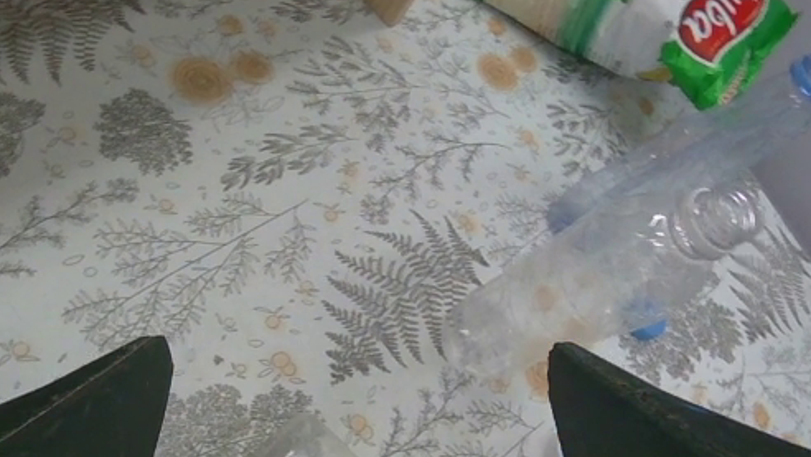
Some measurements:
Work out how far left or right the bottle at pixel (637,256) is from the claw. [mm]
right: 128
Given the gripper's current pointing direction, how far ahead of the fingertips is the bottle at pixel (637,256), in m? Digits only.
0.118
